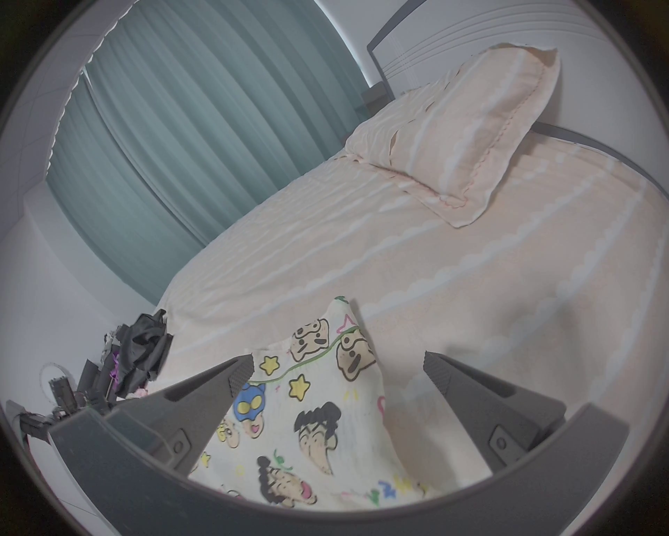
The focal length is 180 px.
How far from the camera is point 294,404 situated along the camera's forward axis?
5.32 inches

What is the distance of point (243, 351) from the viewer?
221 mm

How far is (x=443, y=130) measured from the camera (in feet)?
0.644

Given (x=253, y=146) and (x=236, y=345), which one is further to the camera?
(x=253, y=146)

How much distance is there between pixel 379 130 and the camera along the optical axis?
1.258ft

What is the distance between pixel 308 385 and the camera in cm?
14.2

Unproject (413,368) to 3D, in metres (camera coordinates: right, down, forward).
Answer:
(0.060, 0.076, 0.118)

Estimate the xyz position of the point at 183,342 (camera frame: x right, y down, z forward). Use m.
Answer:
(-0.368, 0.180, 0.340)

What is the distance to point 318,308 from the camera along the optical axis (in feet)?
0.685

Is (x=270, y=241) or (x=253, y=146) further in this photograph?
(x=253, y=146)

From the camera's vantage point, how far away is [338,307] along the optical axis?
17.5 cm

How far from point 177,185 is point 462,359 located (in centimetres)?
177.7

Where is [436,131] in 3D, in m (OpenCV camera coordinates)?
(0.151, -0.203, 0.205)

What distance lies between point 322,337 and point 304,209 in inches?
15.40

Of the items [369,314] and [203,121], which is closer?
[369,314]

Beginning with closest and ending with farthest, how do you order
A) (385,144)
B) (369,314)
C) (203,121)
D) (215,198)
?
(369,314) → (385,144) → (203,121) → (215,198)

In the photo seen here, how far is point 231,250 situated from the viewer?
0.606 metres

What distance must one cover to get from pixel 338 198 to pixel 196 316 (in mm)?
466

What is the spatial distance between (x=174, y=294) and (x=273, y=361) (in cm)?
97.7

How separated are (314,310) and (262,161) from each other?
128.0cm

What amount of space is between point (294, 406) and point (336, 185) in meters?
0.493

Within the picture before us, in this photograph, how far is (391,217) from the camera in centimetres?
25.1

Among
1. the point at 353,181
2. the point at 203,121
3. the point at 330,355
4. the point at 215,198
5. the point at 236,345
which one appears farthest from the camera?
the point at 215,198
